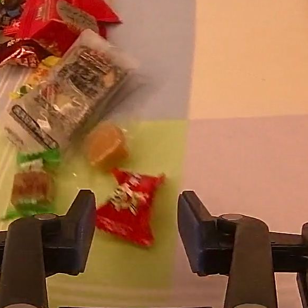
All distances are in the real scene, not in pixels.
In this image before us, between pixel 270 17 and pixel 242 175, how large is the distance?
0.138 meters

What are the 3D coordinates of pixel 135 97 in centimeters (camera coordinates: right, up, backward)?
(-1.1, 3.5, -24.4)

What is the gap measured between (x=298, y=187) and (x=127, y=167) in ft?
0.301

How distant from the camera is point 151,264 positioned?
0.181 m

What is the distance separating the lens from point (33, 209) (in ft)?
0.644

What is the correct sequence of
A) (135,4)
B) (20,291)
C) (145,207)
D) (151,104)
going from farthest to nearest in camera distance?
(135,4) > (151,104) > (145,207) > (20,291)

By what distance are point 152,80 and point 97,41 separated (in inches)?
1.70

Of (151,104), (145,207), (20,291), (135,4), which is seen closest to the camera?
(20,291)

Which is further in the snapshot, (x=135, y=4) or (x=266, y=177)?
(x=135, y=4)

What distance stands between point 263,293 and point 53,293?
136mm

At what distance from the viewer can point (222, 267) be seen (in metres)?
0.096

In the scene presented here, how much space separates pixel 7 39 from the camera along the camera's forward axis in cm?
27.2

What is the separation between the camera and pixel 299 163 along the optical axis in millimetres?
201

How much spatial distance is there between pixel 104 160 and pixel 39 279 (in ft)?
0.459

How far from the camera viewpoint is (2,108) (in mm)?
255

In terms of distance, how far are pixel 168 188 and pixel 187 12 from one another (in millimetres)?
153

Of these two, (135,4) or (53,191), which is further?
(135,4)

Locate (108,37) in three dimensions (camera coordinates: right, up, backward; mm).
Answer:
(-33, 86, -283)

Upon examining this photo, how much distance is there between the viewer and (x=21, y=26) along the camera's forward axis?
24.6cm

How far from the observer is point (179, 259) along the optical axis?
181mm

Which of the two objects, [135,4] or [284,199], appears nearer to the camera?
[284,199]

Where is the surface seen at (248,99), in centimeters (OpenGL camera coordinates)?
(5.7, 3.2, -23.2)

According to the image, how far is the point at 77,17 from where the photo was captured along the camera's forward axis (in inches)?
9.87
